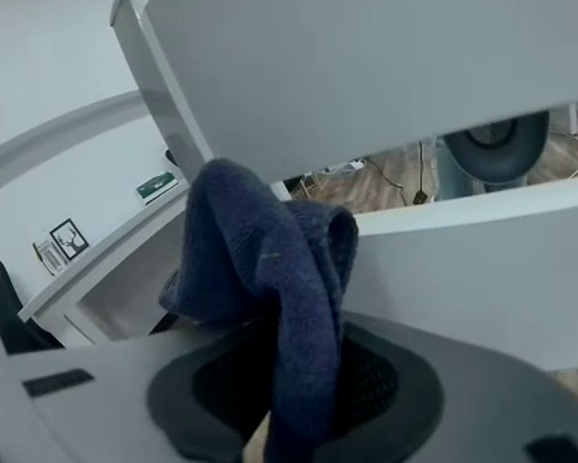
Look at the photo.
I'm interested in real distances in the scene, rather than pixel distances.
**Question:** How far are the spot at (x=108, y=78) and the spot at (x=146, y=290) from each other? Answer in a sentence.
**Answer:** They're about 4.7 ft apart.

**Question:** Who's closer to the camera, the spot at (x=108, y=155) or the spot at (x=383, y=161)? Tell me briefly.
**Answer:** The spot at (x=108, y=155), it seems.

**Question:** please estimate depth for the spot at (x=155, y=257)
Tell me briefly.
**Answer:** About 4.9 ft from the camera.

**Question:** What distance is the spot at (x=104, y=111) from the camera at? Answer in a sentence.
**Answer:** It's roughly 3.9 ft from the lens.

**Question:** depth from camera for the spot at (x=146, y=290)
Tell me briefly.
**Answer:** Roughly 4.6 ft.

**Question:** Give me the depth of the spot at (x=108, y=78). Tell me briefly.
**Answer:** Looks like 3.6 ft.

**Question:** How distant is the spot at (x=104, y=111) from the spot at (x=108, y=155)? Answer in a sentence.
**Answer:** My estimate is 1.0 ft.

